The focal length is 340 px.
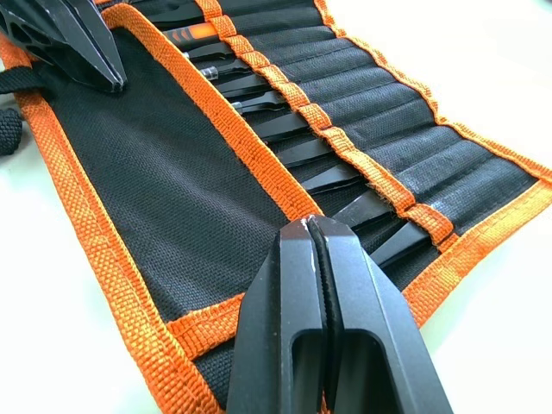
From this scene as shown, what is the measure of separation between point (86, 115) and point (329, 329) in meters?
0.12

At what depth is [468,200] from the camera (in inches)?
4.79

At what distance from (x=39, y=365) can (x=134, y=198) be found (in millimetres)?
52

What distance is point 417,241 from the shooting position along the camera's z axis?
0.352 feet

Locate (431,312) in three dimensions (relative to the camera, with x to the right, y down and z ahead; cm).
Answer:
(4.3, 3.0, 9.4)

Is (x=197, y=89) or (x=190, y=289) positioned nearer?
(x=190, y=289)

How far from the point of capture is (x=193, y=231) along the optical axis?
0.11 metres

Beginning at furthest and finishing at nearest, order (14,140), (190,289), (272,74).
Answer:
(272,74), (14,140), (190,289)

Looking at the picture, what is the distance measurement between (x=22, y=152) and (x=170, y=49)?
0.233ft

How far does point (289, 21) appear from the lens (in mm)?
182

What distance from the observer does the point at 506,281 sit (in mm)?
103

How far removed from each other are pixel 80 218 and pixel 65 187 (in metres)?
0.01

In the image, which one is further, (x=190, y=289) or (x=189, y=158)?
(x=189, y=158)

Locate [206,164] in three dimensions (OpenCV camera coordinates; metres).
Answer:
(-0.025, -0.015, 0.124)

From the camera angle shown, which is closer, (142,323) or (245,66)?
(142,323)

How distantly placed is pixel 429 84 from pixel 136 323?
159 millimetres

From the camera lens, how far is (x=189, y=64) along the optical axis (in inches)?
5.61

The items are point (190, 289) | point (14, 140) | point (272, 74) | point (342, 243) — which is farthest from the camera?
point (272, 74)

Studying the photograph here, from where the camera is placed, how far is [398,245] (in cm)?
10.6

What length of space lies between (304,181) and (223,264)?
4.3cm

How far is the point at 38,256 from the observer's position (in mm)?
99

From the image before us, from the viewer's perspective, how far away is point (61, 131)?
0.416ft

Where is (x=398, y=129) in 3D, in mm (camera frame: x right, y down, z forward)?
(51, -32, 142)
